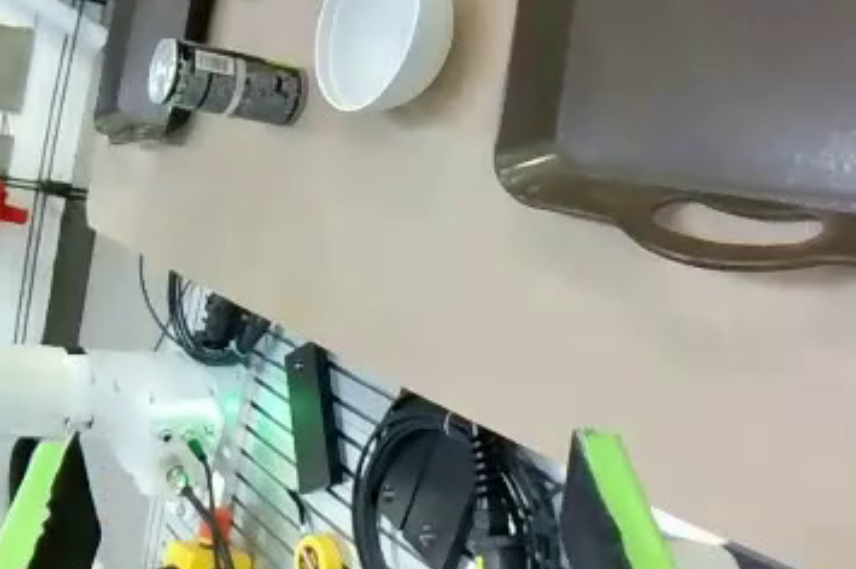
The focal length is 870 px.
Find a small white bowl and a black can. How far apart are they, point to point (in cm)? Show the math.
Small white bowl: pixel (370, 6), depth ~ 58.1 cm
Black can: pixel (198, 78), depth ~ 64.2 cm
Difference in the image plane ~ 12.9 cm
Depth difference = 64.2 - 58.1 = 6.1 cm
Straight-line distance = sqrt(difference in the image plane**2 + depth difference**2) = sqrt(12.9**2 + 6.1**2) = 14.3 cm
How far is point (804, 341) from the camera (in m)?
0.310
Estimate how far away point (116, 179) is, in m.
1.081
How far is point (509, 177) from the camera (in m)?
0.441
